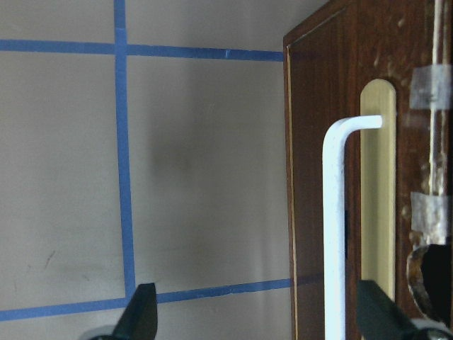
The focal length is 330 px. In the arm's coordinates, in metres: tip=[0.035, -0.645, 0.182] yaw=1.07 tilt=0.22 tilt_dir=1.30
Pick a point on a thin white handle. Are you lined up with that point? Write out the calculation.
Thin white handle: pixel (337, 134)
Where the gripper would land: (204, 218)
Gap right in the image ≈ 0.057 m
Gap up in the image ≈ 0.076 m
Image right, in the arm's axes = (cos(yaw), sin(yaw)) = (cos(1.07), sin(1.07)) = (0.480, 0.877)
Image up, in the arm's axes = (-sin(yaw), cos(yaw)) = (-0.877, 0.480)
Move = gap right × image right + gap up × image up = 0.057 × (0.480, 0.877) + 0.076 × (-0.877, 0.480) = (-0.039, 0.086) m
Goal = tip + move = (0.035, -0.645) + (-0.039, 0.086) = (-0.004, -0.559) m
Length of the move = √((-0.039)² + 0.086²) = 0.094 m
Lined up (within 0.02 m)? 0.094 ≥ 0.02, so no
